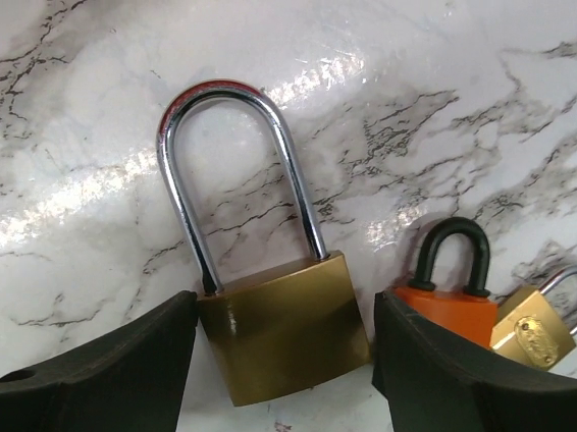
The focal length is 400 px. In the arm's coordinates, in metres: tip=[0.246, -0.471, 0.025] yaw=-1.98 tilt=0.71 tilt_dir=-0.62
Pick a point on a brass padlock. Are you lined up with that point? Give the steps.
Brass padlock: at (284, 330)
Where the gripper would land if lowered vertically: (285, 299)
Offset right in the picture: about -0.001 m
Offset up in the picture: about -0.009 m
Picture right, in the arm's axes = (cos(yaw), sin(yaw)) = (cos(-1.98), sin(-1.98)) = (-0.398, -0.917)
Picture up, in the arm's axes = (-sin(yaw), cos(yaw)) = (0.917, -0.398)
Move = offset right * picture right + offset up * picture up = -0.001 * (-0.398, -0.917) + (-0.009) * (0.917, -0.398) = (-0.008, 0.004) m
Target = tip + move = (0.246, -0.471) + (-0.008, 0.004) = (0.238, -0.467) m
Length of the move = sqrt((-0.008)^2 + 0.004^2) = 0.009 m
Lined up (within 0.02 m)? 0.009 < 0.02, so yes
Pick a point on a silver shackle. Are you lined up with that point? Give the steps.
Silver shackle: at (196, 96)
Where the gripper would land if lowered vertically: (285, 299)
Offset right in the picture: about -0.029 m
Offset up in the picture: about 0.072 m
Picture right, in the arm's axes = (cos(yaw), sin(yaw)) = (cos(-1.98), sin(-1.98)) = (-0.398, -0.917)
Picture up, in the arm's axes = (-sin(yaw), cos(yaw)) = (0.917, -0.398)
Move = offset right * picture right + offset up * picture up = -0.029 * (-0.398, -0.917) + 0.072 * (0.917, -0.398) = (0.078, -0.002) m
Target = tip + move = (0.246, -0.471) + (0.078, -0.002) = (0.324, -0.473) m
Length of the move = sqrt(0.078^2 + (-0.002)^2) = 0.078 m
Lined up (within 0.02 m)? 0.078 >= 0.02, so no
